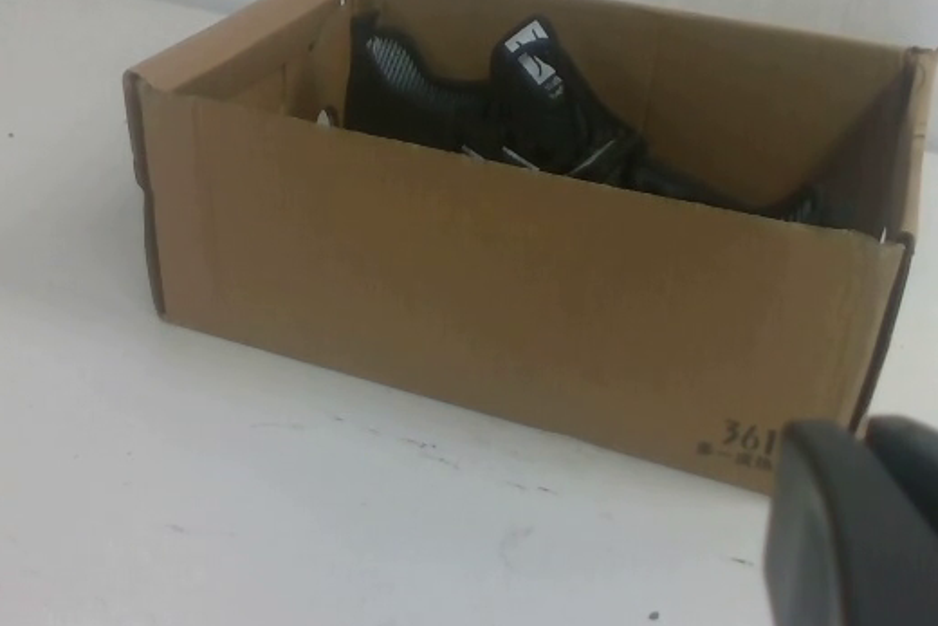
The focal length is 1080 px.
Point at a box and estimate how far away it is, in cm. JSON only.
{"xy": [507, 298], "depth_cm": 44.5}
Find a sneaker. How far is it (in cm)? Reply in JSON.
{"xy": [480, 116], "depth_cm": 55.9}
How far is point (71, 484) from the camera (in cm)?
43.4
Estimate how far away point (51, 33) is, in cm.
86.7
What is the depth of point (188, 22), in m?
0.904
